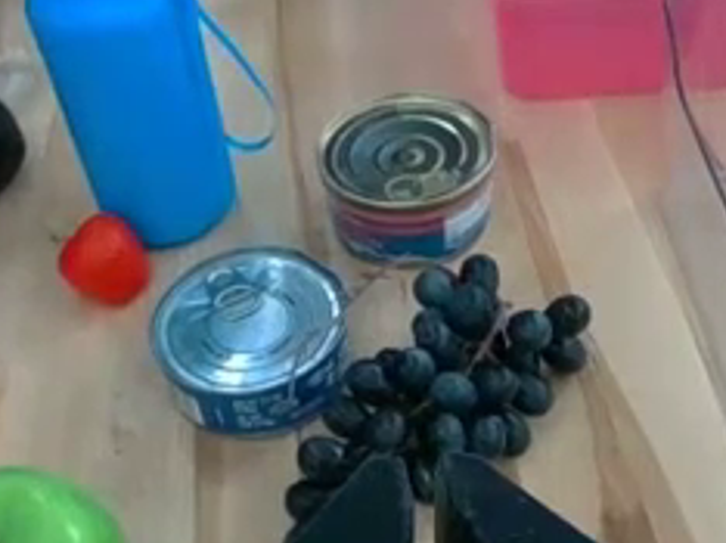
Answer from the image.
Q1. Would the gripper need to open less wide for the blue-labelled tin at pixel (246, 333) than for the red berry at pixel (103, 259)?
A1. no

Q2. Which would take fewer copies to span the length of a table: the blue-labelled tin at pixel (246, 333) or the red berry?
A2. the blue-labelled tin

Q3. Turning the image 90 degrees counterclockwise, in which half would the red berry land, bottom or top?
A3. bottom

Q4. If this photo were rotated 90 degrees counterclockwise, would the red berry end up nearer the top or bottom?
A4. bottom

